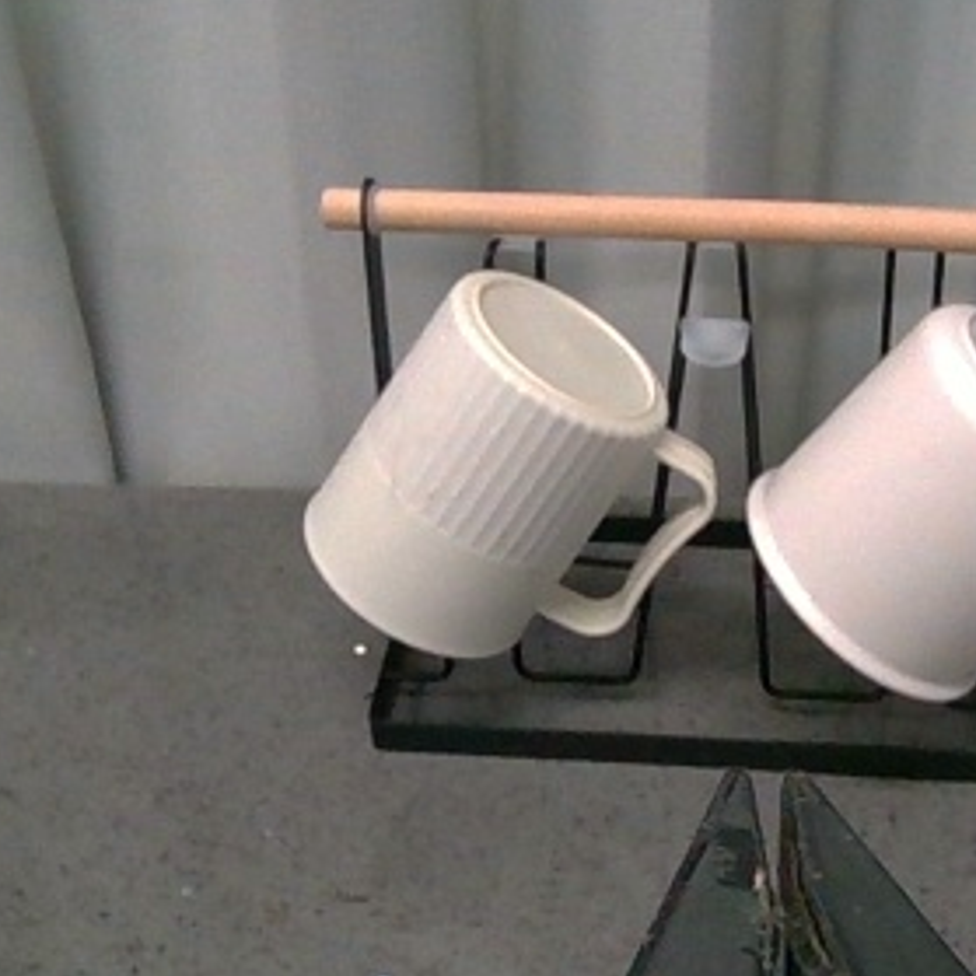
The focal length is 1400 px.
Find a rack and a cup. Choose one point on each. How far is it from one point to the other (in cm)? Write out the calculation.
Rack: pixel (564, 697), depth ≈ 50.6 cm
Cup: pixel (519, 418), depth ≈ 39.0 cm
Difference in the image plane ≈ 9.5 cm
Depth difference = 50.6 − 39.0 = 11.6 cm
Total distance = √(difference in the image plane² + depth difference²) = √(9.5² + 11.6²) = 15.0 cm
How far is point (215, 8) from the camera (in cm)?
50.9
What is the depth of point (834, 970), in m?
0.077
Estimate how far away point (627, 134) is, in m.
0.541
